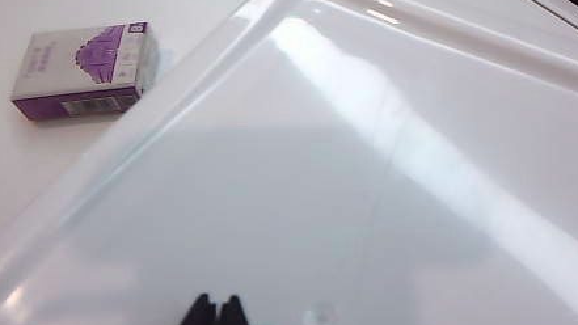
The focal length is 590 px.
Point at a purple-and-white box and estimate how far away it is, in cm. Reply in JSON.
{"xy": [95, 70], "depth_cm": 34.4}
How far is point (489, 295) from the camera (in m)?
0.231
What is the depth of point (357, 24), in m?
0.339
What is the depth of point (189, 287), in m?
0.238
